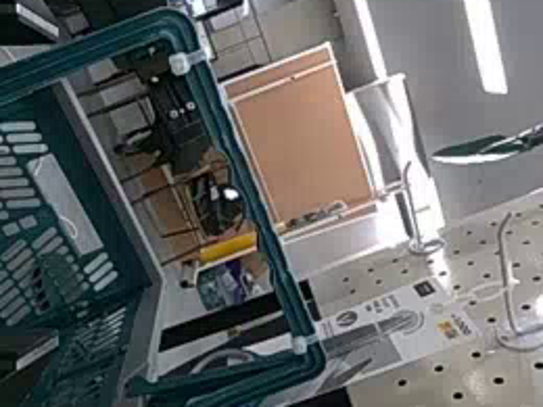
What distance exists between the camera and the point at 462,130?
13.918 feet

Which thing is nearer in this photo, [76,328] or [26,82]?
[26,82]

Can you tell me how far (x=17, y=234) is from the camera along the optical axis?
14.62 inches

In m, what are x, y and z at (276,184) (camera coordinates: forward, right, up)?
(3.912, 0.042, 0.166)

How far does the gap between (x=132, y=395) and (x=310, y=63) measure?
3677 millimetres

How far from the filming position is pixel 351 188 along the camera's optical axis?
4.015m

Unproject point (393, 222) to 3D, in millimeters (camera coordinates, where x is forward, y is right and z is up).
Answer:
(5032, 1342, -202)

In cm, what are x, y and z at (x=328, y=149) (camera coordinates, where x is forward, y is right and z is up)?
(388.2, 48.8, 47.0)

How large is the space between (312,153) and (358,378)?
363.3 centimetres

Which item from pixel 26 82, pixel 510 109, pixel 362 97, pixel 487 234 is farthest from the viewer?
pixel 362 97

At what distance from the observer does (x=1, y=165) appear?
1.152ft

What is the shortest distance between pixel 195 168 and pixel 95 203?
10.088 ft

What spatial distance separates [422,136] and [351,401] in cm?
508.9

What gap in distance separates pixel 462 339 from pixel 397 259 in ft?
0.707

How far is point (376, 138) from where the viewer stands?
16.619 ft

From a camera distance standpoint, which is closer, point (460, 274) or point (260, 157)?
point (460, 274)

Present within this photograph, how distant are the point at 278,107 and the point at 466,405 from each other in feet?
11.701

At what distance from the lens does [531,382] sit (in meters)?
0.300

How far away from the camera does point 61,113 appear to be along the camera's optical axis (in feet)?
1.071

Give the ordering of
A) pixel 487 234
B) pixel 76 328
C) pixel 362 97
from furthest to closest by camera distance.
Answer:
pixel 362 97
pixel 487 234
pixel 76 328

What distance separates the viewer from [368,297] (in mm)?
462

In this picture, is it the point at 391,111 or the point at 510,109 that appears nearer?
the point at 510,109

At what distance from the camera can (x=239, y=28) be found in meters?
5.742
